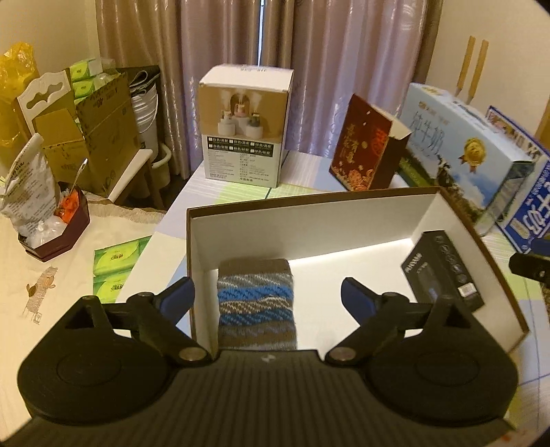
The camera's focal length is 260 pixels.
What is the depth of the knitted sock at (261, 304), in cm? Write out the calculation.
Physical size ≈ 8.4 cm
Opposite edges: (219, 305), (292, 304)
Apparent size = √((292 - 219)² + (305 - 304)²) = 73 px
Depth = focal length · physical size / apparent size = 260 · 8.4 / 73 = 29.9 cm
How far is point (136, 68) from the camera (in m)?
1.088
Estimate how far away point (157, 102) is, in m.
1.216
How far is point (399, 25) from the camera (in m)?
0.829
